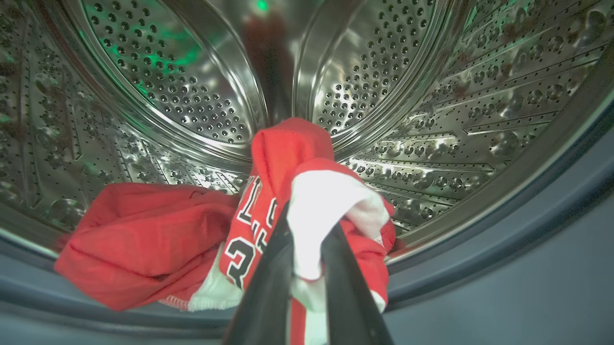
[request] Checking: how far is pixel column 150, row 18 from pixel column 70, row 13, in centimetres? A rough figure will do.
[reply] 9 centimetres
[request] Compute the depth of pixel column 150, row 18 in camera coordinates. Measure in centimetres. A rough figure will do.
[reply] 27 centimetres
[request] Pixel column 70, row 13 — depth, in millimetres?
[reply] 250 millimetres
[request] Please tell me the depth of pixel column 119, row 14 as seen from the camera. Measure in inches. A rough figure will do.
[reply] 10 inches
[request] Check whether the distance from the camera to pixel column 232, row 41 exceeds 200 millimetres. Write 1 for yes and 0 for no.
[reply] 1
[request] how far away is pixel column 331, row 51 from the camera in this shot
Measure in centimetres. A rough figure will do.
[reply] 32 centimetres
